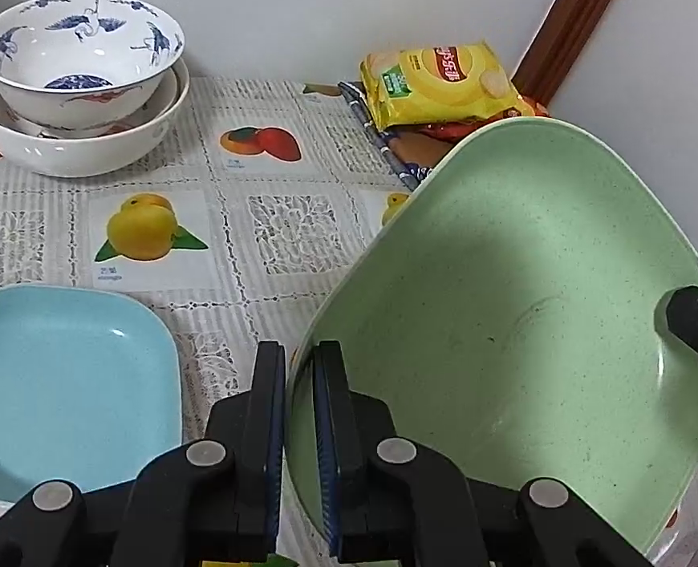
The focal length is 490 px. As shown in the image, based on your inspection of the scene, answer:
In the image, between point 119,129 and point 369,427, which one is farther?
point 119,129

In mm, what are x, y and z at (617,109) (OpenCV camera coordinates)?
(415, -248, 635)

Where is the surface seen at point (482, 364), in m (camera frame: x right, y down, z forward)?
(0.042, 0.026, 0.150)

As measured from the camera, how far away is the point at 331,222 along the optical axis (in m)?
0.43

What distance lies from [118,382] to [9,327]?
0.08 m

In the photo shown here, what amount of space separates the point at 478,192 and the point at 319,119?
0.42 m

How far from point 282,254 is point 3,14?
1.074 ft

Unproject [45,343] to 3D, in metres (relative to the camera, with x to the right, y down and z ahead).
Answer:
(-0.186, 0.042, 0.263)

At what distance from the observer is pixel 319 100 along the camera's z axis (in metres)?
0.56

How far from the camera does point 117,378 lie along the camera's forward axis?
27.3cm

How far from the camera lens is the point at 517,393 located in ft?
0.51

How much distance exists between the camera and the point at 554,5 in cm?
63.8

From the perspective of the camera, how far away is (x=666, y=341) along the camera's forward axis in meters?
0.16

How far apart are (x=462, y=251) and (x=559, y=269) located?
0.135ft

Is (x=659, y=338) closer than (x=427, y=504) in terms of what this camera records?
No

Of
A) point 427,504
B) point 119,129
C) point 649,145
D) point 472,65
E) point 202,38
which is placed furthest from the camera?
point 649,145

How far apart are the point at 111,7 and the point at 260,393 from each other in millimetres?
439

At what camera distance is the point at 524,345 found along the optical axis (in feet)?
0.51

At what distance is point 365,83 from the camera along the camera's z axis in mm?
544

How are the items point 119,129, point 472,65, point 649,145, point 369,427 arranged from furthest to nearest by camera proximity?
1. point 649,145
2. point 472,65
3. point 119,129
4. point 369,427

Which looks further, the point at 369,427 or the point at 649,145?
the point at 649,145

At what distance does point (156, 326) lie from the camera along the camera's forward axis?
0.28 m

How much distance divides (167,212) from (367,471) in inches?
13.02
